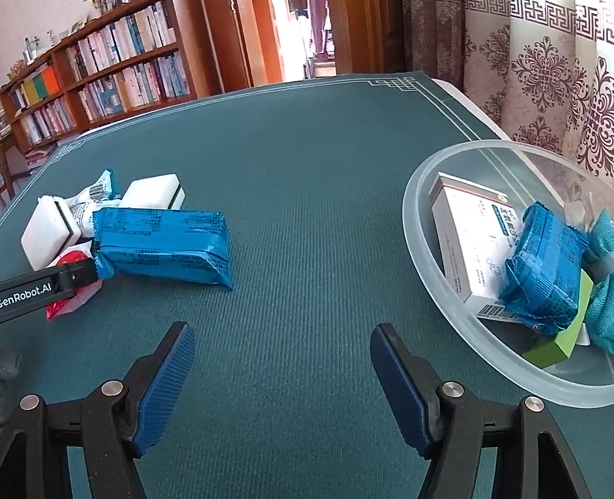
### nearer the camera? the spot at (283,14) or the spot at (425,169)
The spot at (425,169)

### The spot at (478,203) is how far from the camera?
Roughly 178 millimetres

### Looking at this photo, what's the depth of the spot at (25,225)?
Roughly 297 millimetres

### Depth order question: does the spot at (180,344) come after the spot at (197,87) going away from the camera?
Nope

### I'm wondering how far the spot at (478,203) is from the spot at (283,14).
Roughly 2861 millimetres

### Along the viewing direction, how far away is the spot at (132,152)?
Roughly 380 millimetres

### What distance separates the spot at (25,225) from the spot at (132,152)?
Roughly 199 millimetres

